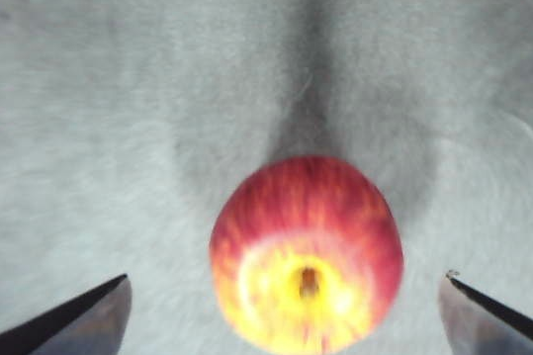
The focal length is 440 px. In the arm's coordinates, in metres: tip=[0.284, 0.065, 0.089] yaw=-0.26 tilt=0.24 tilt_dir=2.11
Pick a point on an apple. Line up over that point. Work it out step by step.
Apple: at (308, 258)
Going straight down, the gripper lands at: (299, 265)
Error right in the picture ≈ 0.003 m
Error up in the picture ≈ 0.003 m
Picture right, in the arm's axes = (cos(yaw), sin(yaw)) = (cos(-0.26), sin(-0.26)) = (0.966, -0.257)
Picture up, in the arm's axes = (-sin(yaw), cos(yaw)) = (0.257, 0.966)
Move = error right × picture right + error up × picture up = 0.003 × (0.966, -0.257) + 0.003 × (0.257, 0.966) = (0.004, 0.002) m
New position = tip + move = (0.284, 0.065) + (0.004, 0.002) = (0.288, 0.067) m
Distance to move = √(0.004² + 0.002²) = 0.004 m
Lined up already (within 0.02 m)? 0.004 < 0.02, so yes
